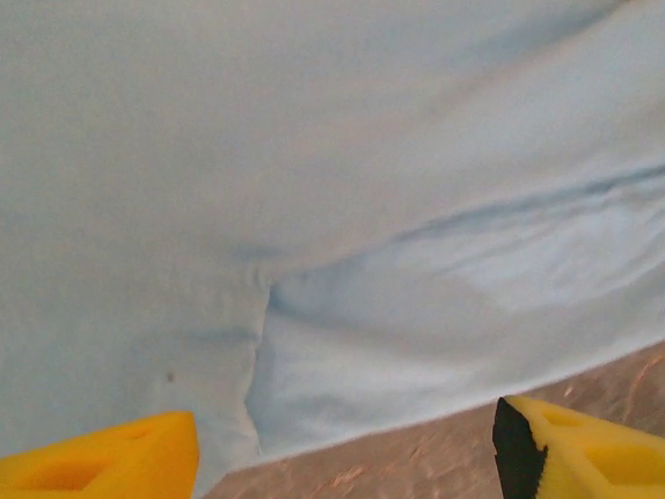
Q1. quick check: pixel [177, 130] or pixel [386, 281] closer to cam?
A1. pixel [177, 130]

Q2. How far away does pixel [324, 456] sit from the point where this was shot?
A2. approx. 202 millimetres

Q3. For this image, is pixel [33, 161] less than 100 millimetres away from the camera? Answer yes or no.
A3. no

